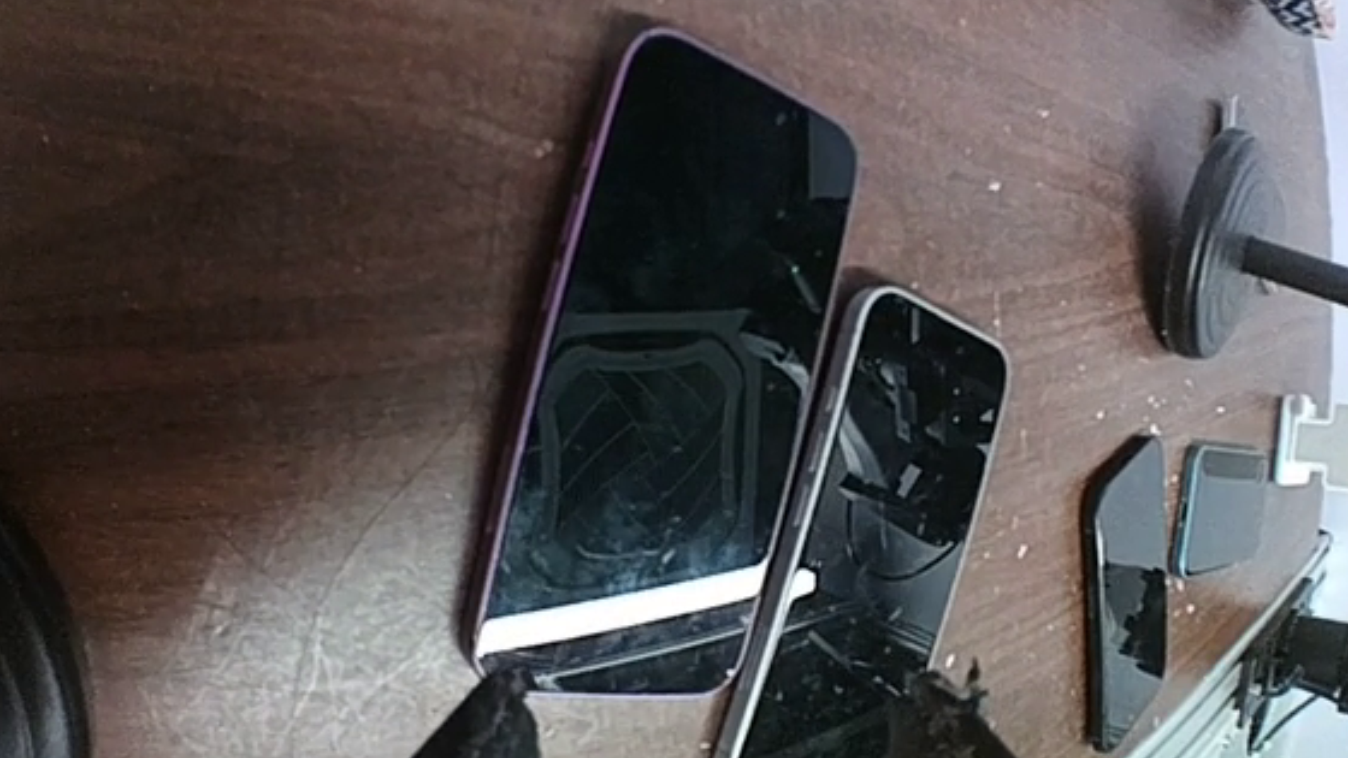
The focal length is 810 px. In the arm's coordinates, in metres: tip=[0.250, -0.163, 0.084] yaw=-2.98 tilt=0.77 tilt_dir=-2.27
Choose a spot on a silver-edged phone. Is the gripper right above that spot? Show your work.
Silver-edged phone: pixel (867, 571)
Where the gripper would land: (504, 575)
Gap right in the image ≈ 0.102 m
Gap up in the image ≈ -0.018 m
Image right, in the arm's axes = (cos(yaw), sin(yaw)) = (cos(-2.98), sin(-2.98)) = (-0.987, -0.161)
Image up, in the arm's axes = (-sin(yaw), cos(yaw)) = (0.161, -0.987)
Move = gap right · image right + gap up · image up = 0.102 · (-0.987, -0.161) + (-0.018) · (0.161, -0.987) = (-0.104, 0.001) m
Target = tip + move = (0.250, -0.163) + (-0.104, 0.001) = (0.146, -0.162) m
Distance to move = √((-0.104)² + 0.001²) = 0.104 m
Lined up (within 0.02 m)? 0.104 ≥ 0.02, so no
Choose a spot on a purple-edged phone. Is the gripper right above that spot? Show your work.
Purple-edged phone: pixel (675, 354)
Where the gripper would land: (504, 575)
Gap right in the image ≈ 0.038 m
Gap up in the image ≈ 0.043 m
Image right, in the arm's axes = (cos(yaw), sin(yaw)) = (cos(-2.98), sin(-2.98)) = (-0.987, -0.161)
Image up, in the arm's axes = (-sin(yaw), cos(yaw)) = (0.161, -0.987)
Move = gap right · image right + gap up · image up = 0.038 · (-0.987, -0.161) + 0.043 · (0.161, -0.987) = (-0.031, -0.049) m
Target = tip + move = (0.250, -0.163) + (-0.031, -0.049) = (0.219, -0.212) m
Distance to move = √((-0.031)² + (-0.049)²) = 0.058 m
Lined up (within 0.02 m)? 0.058 ≥ 0.02, so no
